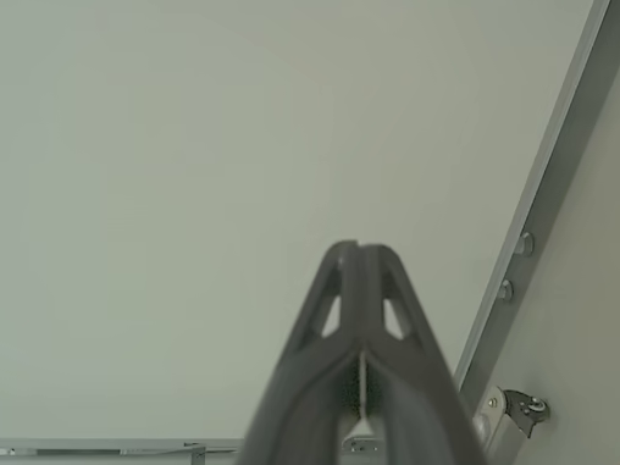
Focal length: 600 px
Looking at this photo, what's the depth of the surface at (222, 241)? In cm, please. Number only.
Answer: 79.9
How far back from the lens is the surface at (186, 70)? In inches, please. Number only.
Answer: 26.4
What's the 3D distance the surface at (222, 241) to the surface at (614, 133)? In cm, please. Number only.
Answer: 53.1
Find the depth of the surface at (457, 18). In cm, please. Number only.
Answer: 65.7
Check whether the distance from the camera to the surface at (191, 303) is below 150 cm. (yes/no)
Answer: Yes
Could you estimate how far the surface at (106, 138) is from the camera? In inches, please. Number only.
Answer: 27.8
